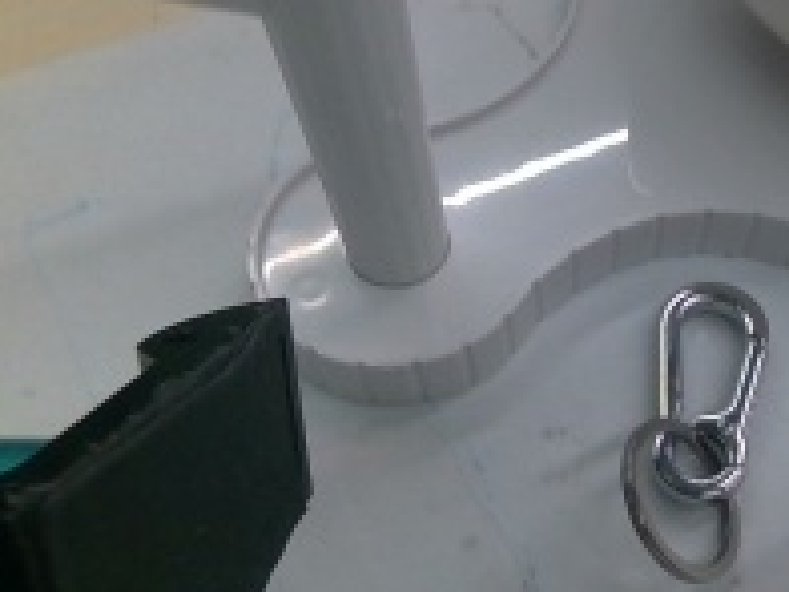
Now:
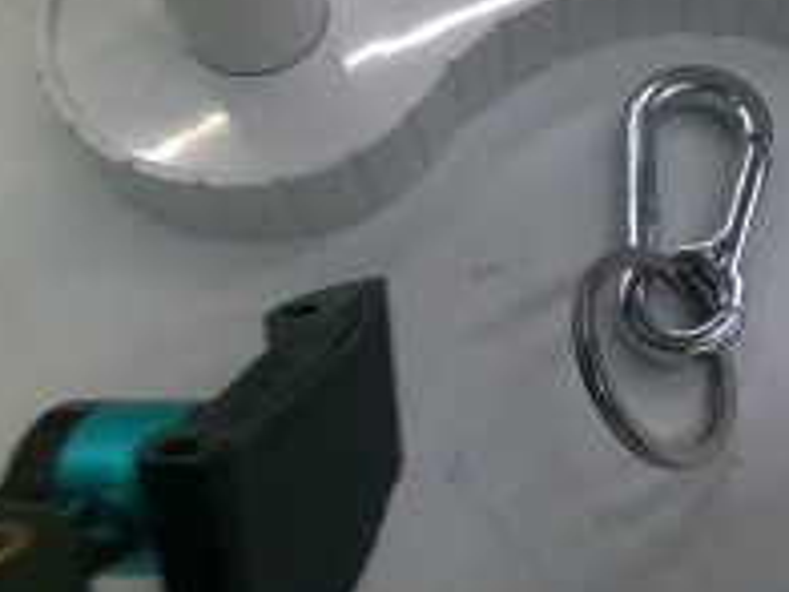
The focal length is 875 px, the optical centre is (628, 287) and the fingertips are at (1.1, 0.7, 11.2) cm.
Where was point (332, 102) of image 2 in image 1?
[453, 308]
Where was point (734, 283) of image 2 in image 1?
[739, 446]
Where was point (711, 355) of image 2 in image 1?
[721, 499]
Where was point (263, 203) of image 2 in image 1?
[400, 379]
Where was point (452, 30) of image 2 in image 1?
[538, 256]
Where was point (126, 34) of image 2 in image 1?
[313, 256]
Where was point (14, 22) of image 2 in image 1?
[229, 242]
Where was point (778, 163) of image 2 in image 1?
[773, 355]
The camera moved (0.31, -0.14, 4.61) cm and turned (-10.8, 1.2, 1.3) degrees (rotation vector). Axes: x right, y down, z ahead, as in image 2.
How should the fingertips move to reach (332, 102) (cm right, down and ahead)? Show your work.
Match in image 1: (453, 308)
Lens distortion: small
With the camera's turn undone = (453, 308) rotated by (10.8, -1.2, -1.3) degrees = (430, 146)
Parallax in x = 430 - 332 = 98 px
Pixels from centre = 430 - 628 = -198 px
Depth = (focal length · move right - pixels from centre · move ahead) / parallax = (875 · 0.31 - (-198) · 4.61) / 98 = (271.25 - (-912.78)) / 98 = 1184.03 / 98 = 12.1 cm
Right of the camera = (x - centre x) · depth / focal length = (332 - 628) · 12.1 / 875 = -4.1 cm
Down from the camera = (y - centre y) · depth / focal length = (102 - 287) · 12.1 / 875 = -2.6 cm
From the fingertips = (right, down, depth) - fingertips = (-4.1, -2.6, 12.1) - (1.1, 0.7, 11.2) = (-5.2, -3.3, 0.9) cm
Between the fingers? no
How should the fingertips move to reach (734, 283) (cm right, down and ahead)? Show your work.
Match in image 1: (739, 446)
Lens distortion: small, but there's too little parallax to triangulate reliably
Depth by eye ≈ 12.8 cm
Right of the camera = (x - centre x) · depth / focal length = (734 - 628) · 12.8 / 875 = 1.6 cm
Down from the camera = (y - centre y) · depth / focal length = (283 - 287) · 12.8 / 875 = -0.1 cm
From the fingertips = (right, down, depth) - fingertips = (1.6, -0.1, 12.8) - (1.1, 0.7, 11.2) = (0.5, -0.8, 1.6) cm
Between the fingers? no
